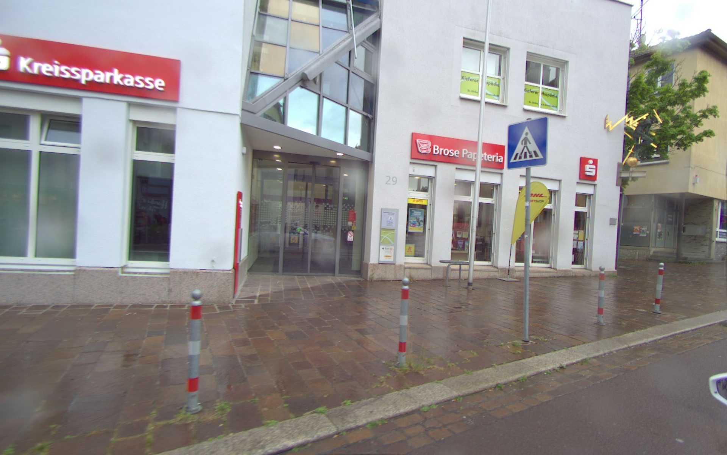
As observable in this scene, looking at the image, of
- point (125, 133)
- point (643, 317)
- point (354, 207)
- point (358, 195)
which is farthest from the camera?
point (358, 195)

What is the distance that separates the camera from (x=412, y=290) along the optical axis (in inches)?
402

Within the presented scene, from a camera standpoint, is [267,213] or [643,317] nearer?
[643,317]

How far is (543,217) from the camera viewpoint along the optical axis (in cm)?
1413

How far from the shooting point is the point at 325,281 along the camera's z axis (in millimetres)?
9990

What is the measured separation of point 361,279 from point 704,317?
6.85 metres

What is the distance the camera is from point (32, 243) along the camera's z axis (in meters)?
6.07

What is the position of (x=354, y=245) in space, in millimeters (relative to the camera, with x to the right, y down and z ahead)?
(-360, 431, 11310)

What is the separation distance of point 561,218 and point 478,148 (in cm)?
456

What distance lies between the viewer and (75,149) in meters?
5.82

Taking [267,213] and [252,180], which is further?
[252,180]

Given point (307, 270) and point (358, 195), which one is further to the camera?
point (358, 195)

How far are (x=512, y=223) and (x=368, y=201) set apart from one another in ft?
13.6

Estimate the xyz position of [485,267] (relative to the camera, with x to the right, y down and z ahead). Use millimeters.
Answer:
(3414, 1039, 10683)

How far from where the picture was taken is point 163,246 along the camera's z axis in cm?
642

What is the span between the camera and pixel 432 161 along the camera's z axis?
10.2m

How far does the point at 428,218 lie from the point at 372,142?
2.51 m

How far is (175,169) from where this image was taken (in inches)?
244

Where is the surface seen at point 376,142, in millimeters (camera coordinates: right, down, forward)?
(277, -2178, 9665)

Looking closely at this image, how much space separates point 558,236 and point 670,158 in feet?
40.9

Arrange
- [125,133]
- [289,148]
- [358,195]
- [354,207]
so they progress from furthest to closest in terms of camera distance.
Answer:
[358,195] → [354,207] → [289,148] → [125,133]

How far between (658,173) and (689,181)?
50.8 inches

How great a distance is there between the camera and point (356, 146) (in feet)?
30.5
